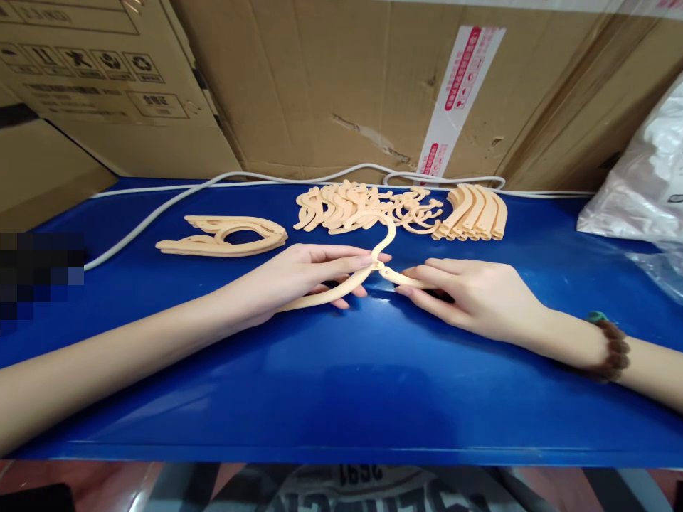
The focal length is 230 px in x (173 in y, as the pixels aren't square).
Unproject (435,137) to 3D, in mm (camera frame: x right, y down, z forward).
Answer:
(132, -220, 307)

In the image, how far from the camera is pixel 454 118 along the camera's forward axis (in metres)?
0.279

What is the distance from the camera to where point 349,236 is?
0.967ft

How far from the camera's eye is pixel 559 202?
0.333 m

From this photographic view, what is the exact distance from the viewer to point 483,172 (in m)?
0.346

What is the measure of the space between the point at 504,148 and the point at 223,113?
390 mm

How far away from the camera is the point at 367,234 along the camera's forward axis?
0.972 ft

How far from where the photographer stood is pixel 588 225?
0.949 ft

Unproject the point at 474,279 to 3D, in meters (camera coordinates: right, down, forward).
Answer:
(0.102, 0.025, 0.167)

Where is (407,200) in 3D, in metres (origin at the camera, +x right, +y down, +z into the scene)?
(0.097, -0.105, 0.321)

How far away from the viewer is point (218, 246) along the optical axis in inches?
10.74

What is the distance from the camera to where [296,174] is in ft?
1.267

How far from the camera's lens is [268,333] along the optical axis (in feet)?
0.680

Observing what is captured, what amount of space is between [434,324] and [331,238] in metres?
0.173

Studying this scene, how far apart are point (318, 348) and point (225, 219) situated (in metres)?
0.231

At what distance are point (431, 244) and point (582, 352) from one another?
0.197m
